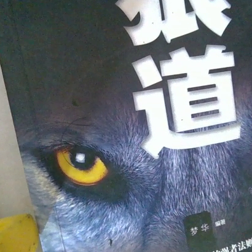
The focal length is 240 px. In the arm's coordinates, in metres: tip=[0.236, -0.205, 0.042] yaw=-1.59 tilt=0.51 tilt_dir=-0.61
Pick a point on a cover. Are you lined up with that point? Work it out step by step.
Cover: at (158, 172)
Spot straight below the gripper: (147, 214)
Gap right in the image: about 0.005 m
Gap up in the image: about 0.018 m
Image right, in the arm's axes = (cos(yaw), sin(yaw)) = (cos(-1.59), sin(-1.59)) = (-0.019, -1.000)
Image up, in the arm's axes = (-sin(yaw), cos(yaw)) = (1.000, -0.019)
Move = gap right * image right + gap up * image up = 0.005 * (-0.019, -1.000) + 0.018 * (1.000, -0.019) = (0.018, -0.005) m
New position = tip + move = (0.236, -0.205) + (0.018, -0.005) = (0.254, -0.210) m
Length of the move = sqrt(0.018^2 + (-0.005)^2) = 0.019 m
Lined up (within 0.02 m)? 0.019 < 0.02, so yes
